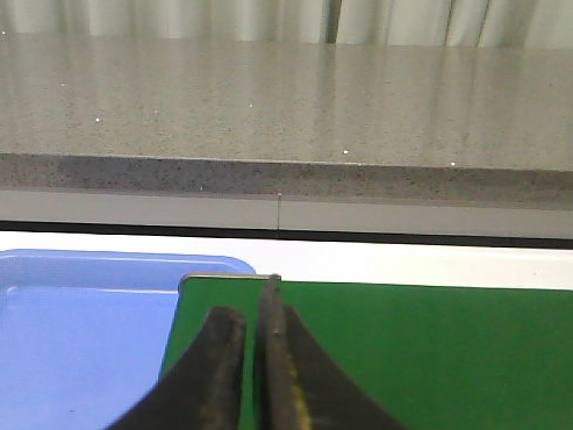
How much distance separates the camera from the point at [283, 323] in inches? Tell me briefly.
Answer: Depth: 4.0 in.
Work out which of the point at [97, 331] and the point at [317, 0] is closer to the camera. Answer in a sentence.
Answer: Pretty sure it's the point at [97, 331].
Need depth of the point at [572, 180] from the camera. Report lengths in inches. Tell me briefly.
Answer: Roughly 23.8 in.
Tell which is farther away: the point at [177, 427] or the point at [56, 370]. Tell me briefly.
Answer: Farther: the point at [56, 370]
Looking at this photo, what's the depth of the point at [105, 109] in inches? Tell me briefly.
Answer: Approximately 28.4 in.
